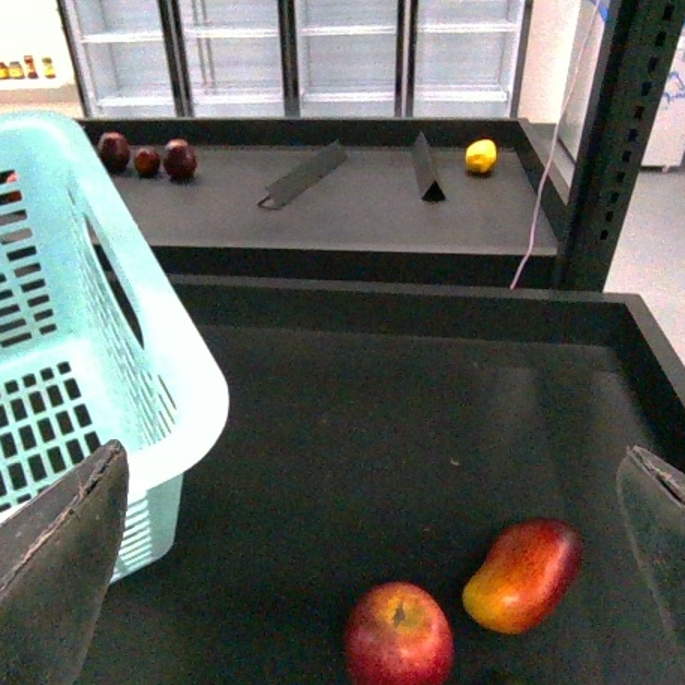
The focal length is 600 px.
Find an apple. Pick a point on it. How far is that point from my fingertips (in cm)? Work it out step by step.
Where the fingertips would meet: pixel (371, 466), depth ≈ 10.0 cm
Apple: pixel (399, 640), depth ≈ 40.5 cm
Ahead = object depth - fingertip depth = 40.5 - 10.0 = 30.5 cm
Right of the fingertips ≈ 4.3 cm
Down from the fingertips ≈ 18.8 cm
Total distance = √(ahead² + right² + down²) = √(30.5² + 4.3² + 18.8²) = 36.1 cm
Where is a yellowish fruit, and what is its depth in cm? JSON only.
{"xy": [481, 153], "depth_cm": 127.7}
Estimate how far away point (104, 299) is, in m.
0.383
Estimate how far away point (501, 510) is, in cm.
57.1
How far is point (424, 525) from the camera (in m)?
0.559
